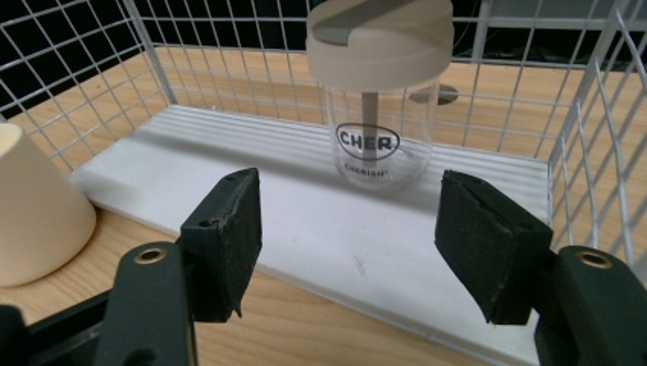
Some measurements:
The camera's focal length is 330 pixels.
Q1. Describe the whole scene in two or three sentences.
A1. A clear plastic cup with a pale lid stands on a white board, with white wire mesh panels behind and beside it. Below the board is a light wood-grain surface, and a cream-coloured rounded object sits at the left edge. Two black gripper fingers reach in from the bottom of the view.

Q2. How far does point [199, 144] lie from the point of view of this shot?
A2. 12.6 inches

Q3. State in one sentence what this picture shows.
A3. The picture shows a black two-fingered gripper in front of a clear lidded cup on a white board enclosed by white wire mesh.

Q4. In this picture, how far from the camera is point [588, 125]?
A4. 11.4 inches

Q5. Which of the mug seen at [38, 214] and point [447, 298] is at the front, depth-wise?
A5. Point [447, 298]

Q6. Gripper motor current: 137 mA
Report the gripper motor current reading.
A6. 137 mA

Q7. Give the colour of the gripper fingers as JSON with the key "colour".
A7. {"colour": "black"}

